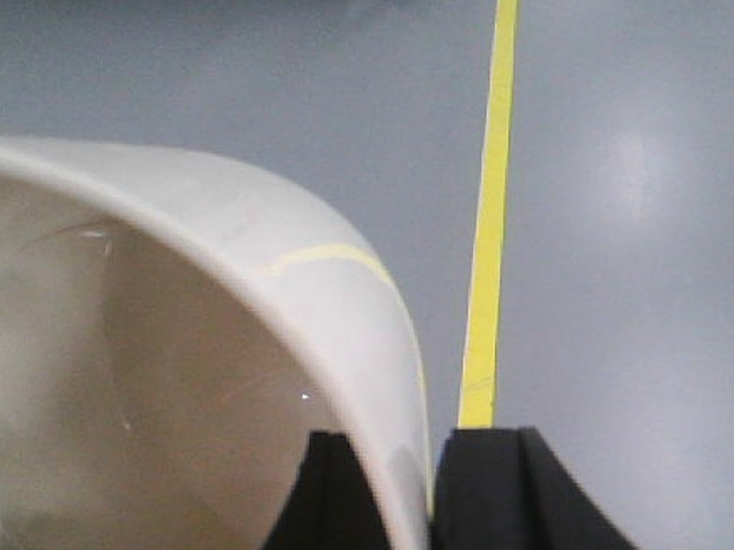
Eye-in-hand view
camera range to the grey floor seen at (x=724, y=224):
1.56m.
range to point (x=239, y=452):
0.18m.
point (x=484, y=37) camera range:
2.08m.
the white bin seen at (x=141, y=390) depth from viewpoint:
0.18m.
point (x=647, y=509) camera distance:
1.17m.
